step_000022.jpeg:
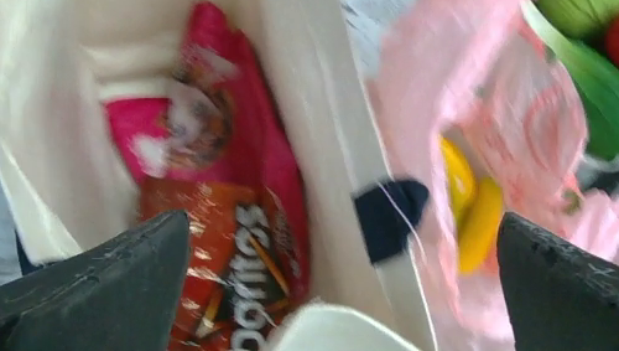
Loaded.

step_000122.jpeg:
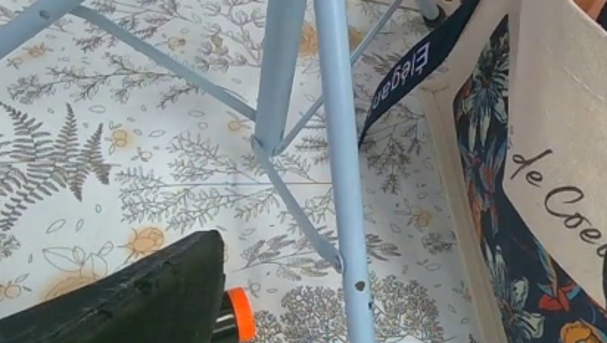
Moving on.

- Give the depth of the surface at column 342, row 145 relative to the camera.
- ~27.8cm
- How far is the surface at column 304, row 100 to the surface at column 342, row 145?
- ~22.9cm
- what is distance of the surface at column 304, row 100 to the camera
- ~50.3cm
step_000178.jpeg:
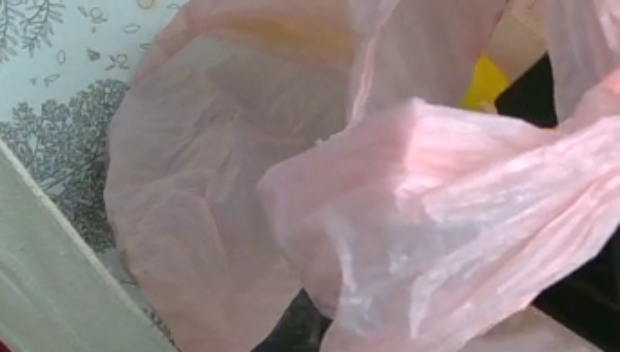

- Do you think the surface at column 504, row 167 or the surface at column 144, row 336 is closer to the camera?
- The surface at column 504, row 167
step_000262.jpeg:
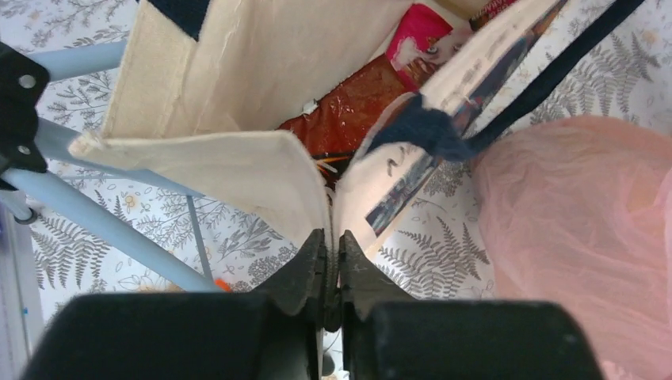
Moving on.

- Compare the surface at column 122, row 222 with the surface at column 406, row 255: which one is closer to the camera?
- The surface at column 122, row 222
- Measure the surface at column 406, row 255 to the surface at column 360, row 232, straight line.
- ~17.3cm
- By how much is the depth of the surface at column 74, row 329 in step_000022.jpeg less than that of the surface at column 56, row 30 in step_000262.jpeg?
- 33.5cm
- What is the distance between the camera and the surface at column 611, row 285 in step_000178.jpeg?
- ~20.5cm
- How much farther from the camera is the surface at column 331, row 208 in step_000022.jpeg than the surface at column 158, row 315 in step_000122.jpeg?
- 24.2cm
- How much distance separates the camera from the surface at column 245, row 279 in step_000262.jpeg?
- ~36.8cm
